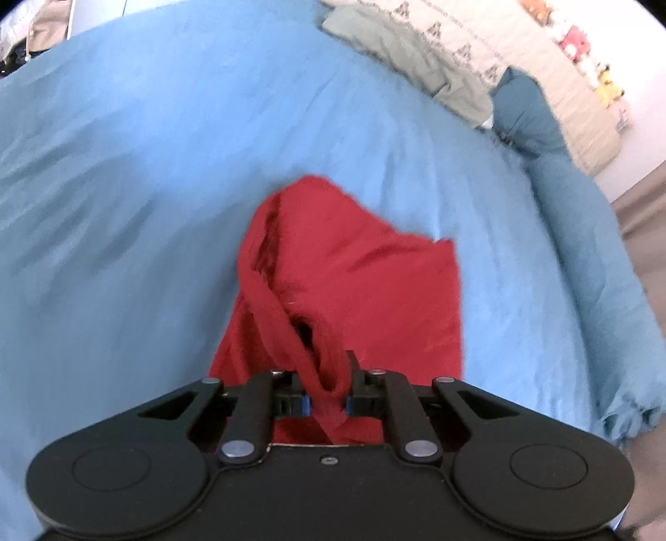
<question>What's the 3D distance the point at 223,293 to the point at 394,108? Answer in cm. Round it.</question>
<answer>Looks like 56 cm.</answer>
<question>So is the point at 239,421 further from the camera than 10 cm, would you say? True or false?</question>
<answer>false</answer>
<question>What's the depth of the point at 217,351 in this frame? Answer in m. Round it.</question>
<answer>0.21 m, roughly.</answer>
